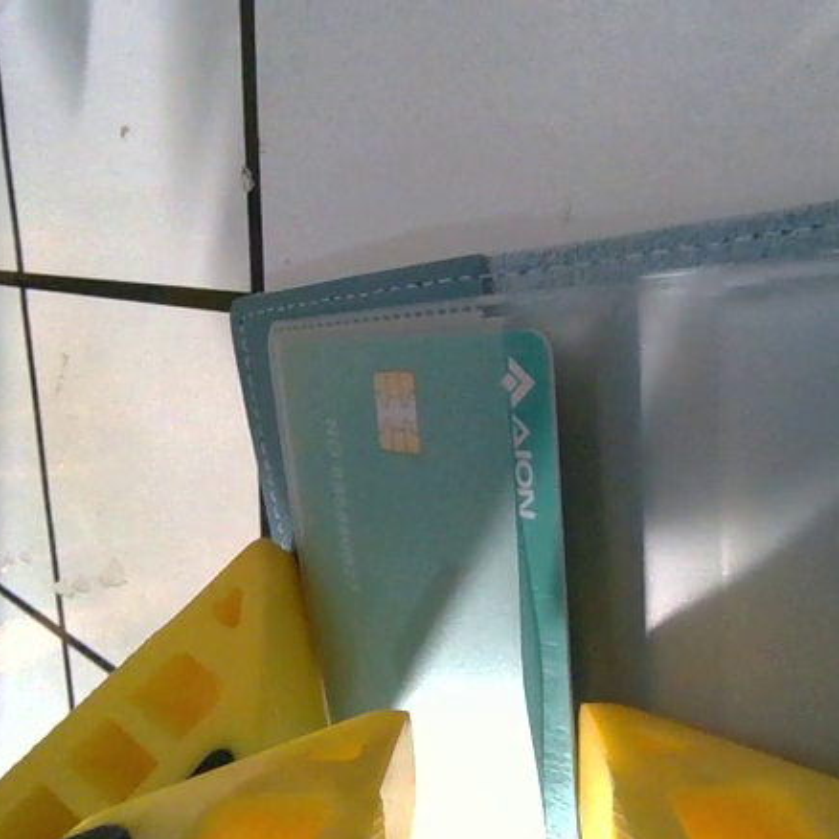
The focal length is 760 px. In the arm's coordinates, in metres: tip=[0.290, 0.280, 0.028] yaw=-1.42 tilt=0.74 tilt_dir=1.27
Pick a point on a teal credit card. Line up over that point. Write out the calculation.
Teal credit card: pixel (439, 556)
Where the gripper would land: (520, 728)
Gap right in the picture ≈ -0.012 m
Gap up in the picture ≈ 0.022 m
Picture right, in the arm's axes = (cos(yaw), sin(yaw)) = (cos(-1.42), sin(-1.42)) = (0.150, -0.989)
Picture up, in the arm's axes = (-sin(yaw), cos(yaw)) = (0.989, 0.150)
Move = gap right × picture right + gap up × picture up = -0.012 × (0.150, -0.989) + 0.022 × (0.989, 0.150) = (0.020, 0.015) m
New position = tip + move = (0.290, 0.280) + (0.020, 0.015) = (0.310, 0.295) m
Distance to move = √(0.020² + 0.015²) = 0.025 m
Already lined up (within 0.02 m)? 0.025 ≥ 0.02, so no
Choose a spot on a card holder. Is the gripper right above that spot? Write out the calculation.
Card holder: pixel (366, 290)
Where the gripper would land: (520, 728)
Gap right in the picture ≈ -0.029 m
Gap up in the picture ≈ 0.057 m
Picture right, in the arm's axes = (cos(yaw), sin(yaw)) = (cos(-1.42), sin(-1.42)) = (0.150, -0.989)
Picture up, in the arm's axes = (-sin(yaw), cos(yaw)) = (0.989, 0.150)
Move = gap right × picture right + gap up × picture up = -0.029 × (0.150, -0.989) + 0.057 × (0.989, 0.150) = (0.052, 0.037) m
New position = tip + move = (0.290, 0.280) + (0.052, 0.037) = (0.342, 0.317) m
Distance to move = √(0.052² + 0.037²) = 0.064 m
Lined up (within 0.02 m)? 0.064 ≥ 0.02, so no
